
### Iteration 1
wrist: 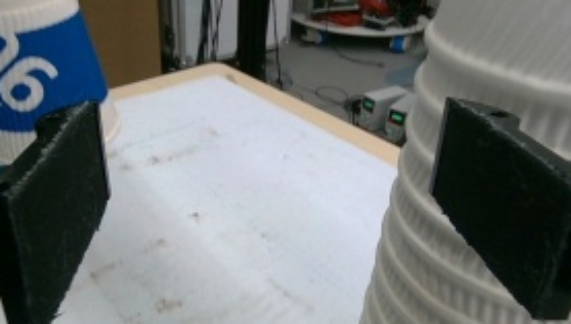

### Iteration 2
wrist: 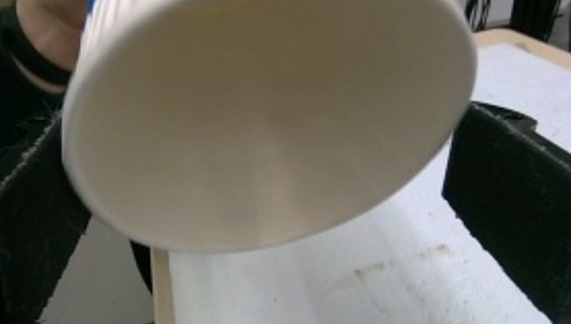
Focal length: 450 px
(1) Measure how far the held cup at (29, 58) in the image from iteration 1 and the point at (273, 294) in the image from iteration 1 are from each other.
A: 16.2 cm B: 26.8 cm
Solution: B: 26.8 cm
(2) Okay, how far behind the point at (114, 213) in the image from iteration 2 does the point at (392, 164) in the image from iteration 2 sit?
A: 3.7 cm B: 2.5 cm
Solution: B: 2.5 cm
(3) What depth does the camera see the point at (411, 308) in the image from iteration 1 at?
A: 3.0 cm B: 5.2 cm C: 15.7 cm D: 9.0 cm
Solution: C: 15.7 cm
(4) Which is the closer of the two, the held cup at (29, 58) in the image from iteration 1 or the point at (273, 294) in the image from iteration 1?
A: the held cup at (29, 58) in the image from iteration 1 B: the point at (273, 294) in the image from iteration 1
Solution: A: the held cup at (29, 58) in the image from iteration 1
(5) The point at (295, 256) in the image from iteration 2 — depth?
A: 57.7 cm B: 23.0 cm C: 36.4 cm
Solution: C: 36.4 cm
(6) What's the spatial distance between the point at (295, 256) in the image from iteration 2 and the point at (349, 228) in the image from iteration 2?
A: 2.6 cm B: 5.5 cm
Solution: B: 5.5 cm
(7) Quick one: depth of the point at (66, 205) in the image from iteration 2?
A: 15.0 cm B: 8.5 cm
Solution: B: 8.5 cm
